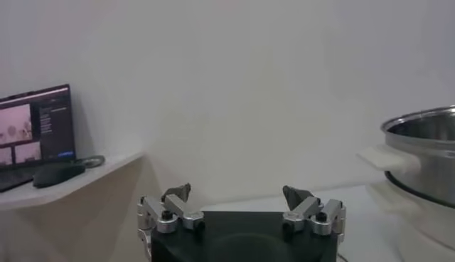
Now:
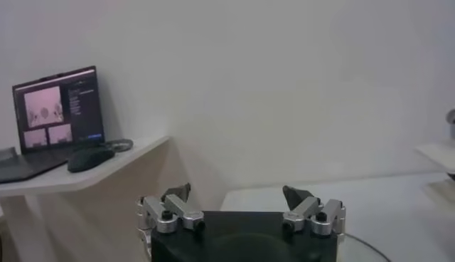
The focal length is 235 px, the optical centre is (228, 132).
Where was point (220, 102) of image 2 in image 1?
[193, 118]
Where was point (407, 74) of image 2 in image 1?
[359, 92]
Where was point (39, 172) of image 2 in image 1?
[1, 190]
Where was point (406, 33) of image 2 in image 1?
[355, 56]
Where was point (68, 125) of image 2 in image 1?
[37, 143]
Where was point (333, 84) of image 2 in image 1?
[297, 101]
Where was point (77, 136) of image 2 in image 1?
[46, 154]
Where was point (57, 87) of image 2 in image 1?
[27, 105]
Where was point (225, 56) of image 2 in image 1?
[197, 75]
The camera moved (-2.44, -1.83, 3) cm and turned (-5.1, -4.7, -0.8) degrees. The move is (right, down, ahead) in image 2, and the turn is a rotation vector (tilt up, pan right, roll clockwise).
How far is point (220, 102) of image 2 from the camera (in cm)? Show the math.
In image 1: (193, 118)
Lens distortion: small
Corrected for the turn = (193, 118) rotated by (5.1, 4.7, 0.8) degrees = (213, 97)
Shift in x = 213 - 220 = -7 px, too small to triangulate
Depth by eye ~ 69.9 cm
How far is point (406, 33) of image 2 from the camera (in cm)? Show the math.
In image 1: (355, 56)
Lens distortion: small
Corrected for the turn = (355, 56) rotated by (5.1, 4.7, 0.8) degrees = (387, 30)
Shift in x = 387 - 406 = -19 px
Pixels from centre = 387 - 228 = 159 px
Depth = (focal length * move right - pixels from centre * move ahead) / shift = (235 * (-2.44) - 159 * 3) / (-19) = (-573.4 - 477) / (-19) = -1050.4 / (-19) = 55.3 cm
